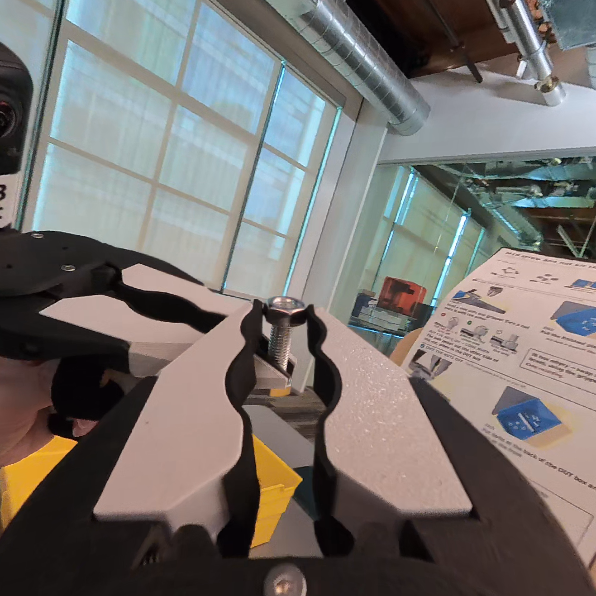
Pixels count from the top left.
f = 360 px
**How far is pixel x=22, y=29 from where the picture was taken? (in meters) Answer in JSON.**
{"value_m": 2.245}

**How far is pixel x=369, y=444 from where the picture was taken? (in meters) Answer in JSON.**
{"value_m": 0.072}

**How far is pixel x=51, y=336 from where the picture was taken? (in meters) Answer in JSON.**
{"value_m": 0.132}

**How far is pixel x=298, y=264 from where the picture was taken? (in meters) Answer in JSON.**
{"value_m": 3.841}

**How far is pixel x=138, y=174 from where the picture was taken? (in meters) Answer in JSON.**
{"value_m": 2.792}

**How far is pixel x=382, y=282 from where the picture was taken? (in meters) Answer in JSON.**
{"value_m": 4.828}

